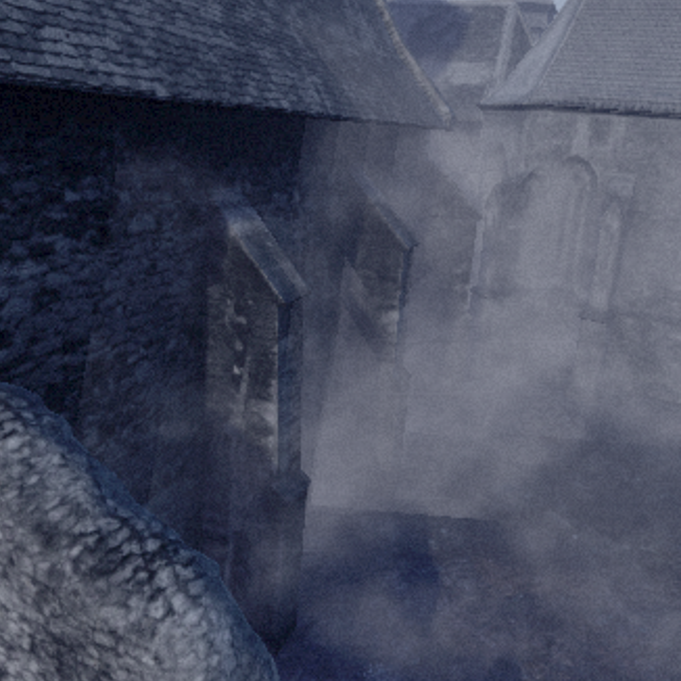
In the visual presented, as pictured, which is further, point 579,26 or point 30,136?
point 579,26

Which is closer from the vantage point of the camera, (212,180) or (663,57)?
(212,180)

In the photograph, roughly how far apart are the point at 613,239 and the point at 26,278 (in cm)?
1451

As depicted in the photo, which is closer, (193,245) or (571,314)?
(193,245)

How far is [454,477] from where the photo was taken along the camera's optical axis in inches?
540

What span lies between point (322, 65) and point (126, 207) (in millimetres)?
4861

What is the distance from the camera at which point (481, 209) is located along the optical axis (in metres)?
20.6

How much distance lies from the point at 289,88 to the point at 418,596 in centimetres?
755

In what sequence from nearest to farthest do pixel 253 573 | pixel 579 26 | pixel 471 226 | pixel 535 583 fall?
pixel 253 573, pixel 535 583, pixel 471 226, pixel 579 26

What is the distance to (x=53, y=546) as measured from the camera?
4740mm

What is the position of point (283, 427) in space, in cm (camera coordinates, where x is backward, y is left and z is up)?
(-831, 65, -101)

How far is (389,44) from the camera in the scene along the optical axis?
14.6m

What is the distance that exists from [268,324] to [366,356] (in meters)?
4.65

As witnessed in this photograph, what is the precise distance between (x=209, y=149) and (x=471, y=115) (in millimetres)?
17266

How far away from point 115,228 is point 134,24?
1.93 m

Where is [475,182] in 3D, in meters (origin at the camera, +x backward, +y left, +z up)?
(-20.74, -4.37, 5.11)

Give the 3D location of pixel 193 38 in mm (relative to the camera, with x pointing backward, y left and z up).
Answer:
(-7045, 1543, 3238)

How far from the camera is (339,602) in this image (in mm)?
10188

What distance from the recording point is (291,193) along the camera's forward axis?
378 inches

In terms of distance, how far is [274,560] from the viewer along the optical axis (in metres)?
8.76

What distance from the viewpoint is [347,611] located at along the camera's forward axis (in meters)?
10.0

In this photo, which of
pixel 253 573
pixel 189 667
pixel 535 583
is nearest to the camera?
pixel 189 667

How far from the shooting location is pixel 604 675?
8.97m
